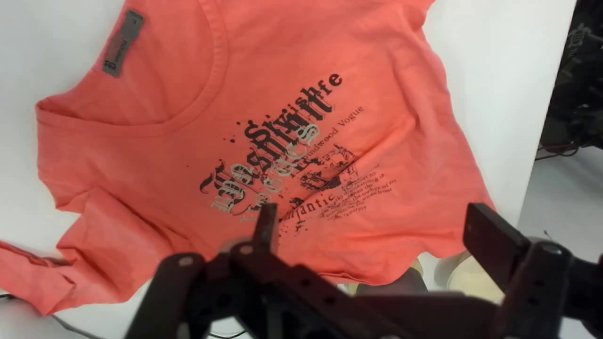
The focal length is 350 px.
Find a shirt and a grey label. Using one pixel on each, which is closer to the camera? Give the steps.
Shirt: at (248, 102), depth ≈ 34.2 cm
Grey label: at (126, 34), depth ≈ 28.9 cm
Compare the depths: 28.9 < 34.2
Closer to the camera: grey label
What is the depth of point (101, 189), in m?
0.384
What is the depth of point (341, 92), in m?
0.350
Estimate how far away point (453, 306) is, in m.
0.092
